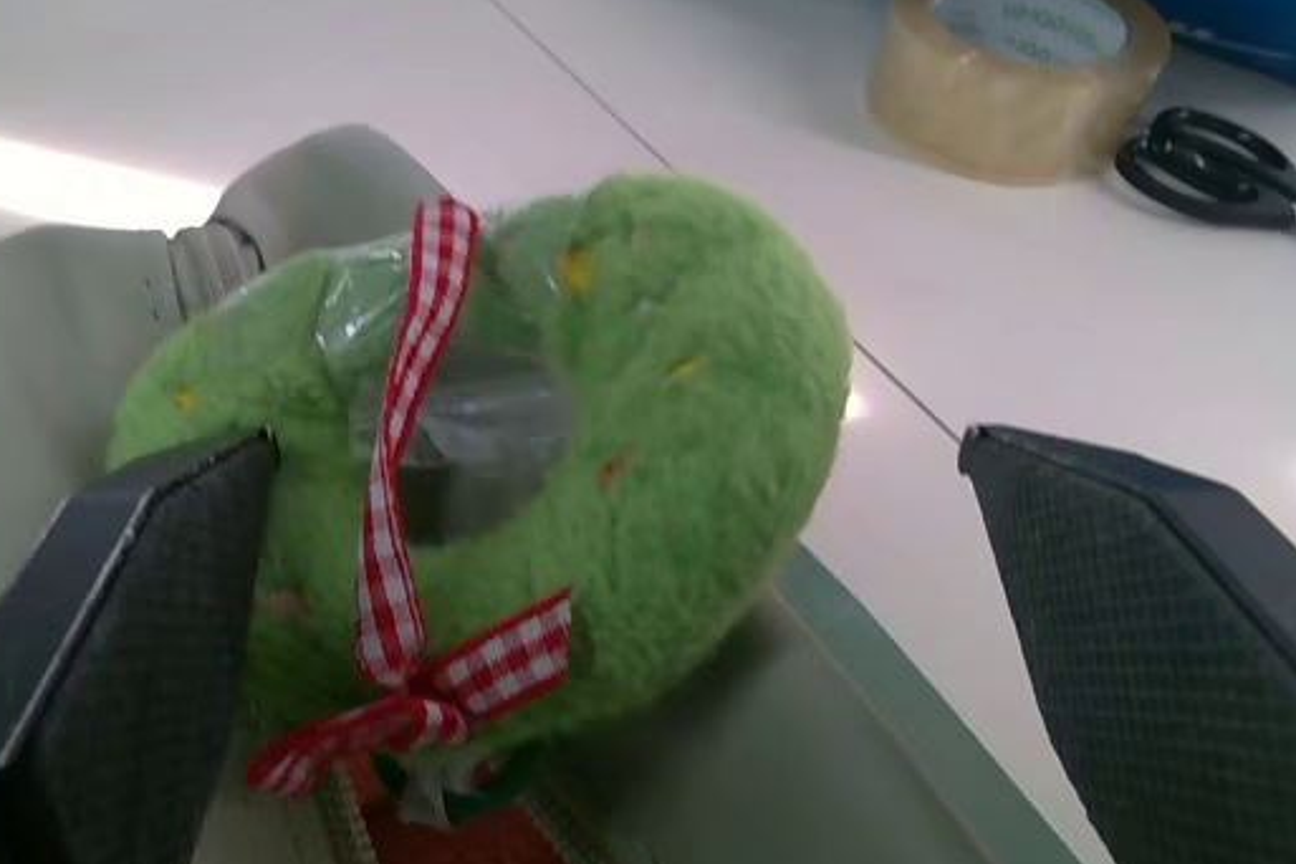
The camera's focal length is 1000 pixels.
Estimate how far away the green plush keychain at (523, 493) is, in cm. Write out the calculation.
Real size ≈ 5.4 cm
Edges: (410, 237), (622, 715)
Size in pixels = √((622 − 410)² + (715 − 237)²) = 523 px
Depth = focal length × real size ÷ size in pixels = 1000 × 5.4 ÷ 523 = 10.3 cm
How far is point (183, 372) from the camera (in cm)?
10.9
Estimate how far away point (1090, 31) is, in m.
0.39
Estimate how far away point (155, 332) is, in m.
0.14
